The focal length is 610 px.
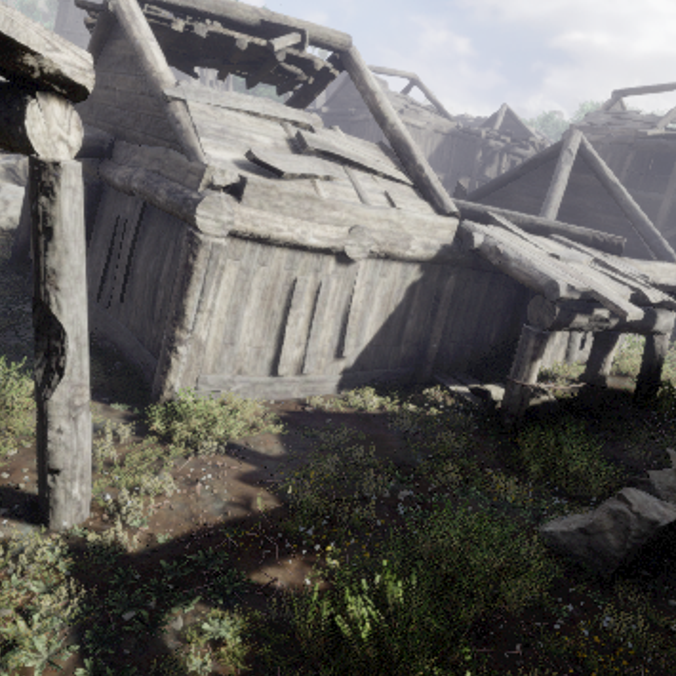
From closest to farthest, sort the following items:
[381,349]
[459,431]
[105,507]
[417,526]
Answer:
[105,507] → [417,526] → [459,431] → [381,349]

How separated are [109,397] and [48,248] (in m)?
4.14

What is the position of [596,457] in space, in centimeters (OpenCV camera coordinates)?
(381, 174, 888)

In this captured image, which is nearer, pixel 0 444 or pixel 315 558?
pixel 315 558

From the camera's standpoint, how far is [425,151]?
37282mm

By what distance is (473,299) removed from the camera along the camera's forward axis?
39.1 feet

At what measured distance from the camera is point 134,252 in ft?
32.4

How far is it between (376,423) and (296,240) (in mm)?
3068

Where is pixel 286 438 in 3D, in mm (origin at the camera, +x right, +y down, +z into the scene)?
(-701, 1377, 8518)

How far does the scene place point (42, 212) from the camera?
515cm

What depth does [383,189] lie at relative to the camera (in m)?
10.7

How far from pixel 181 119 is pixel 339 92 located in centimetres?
3388

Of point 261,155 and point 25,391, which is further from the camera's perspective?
point 261,155

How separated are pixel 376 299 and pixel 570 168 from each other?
10.7 metres

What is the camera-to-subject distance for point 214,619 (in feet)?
16.7

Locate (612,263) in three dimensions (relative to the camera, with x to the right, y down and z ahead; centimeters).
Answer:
(553, -152, 1202)

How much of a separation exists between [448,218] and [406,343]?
2.42 meters

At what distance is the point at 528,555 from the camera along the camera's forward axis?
6.47 m

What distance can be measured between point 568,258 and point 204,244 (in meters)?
6.50

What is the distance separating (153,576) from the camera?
216 inches

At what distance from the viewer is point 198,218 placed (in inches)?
321

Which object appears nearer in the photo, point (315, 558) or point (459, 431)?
point (315, 558)

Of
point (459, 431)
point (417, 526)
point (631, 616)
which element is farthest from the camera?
point (459, 431)
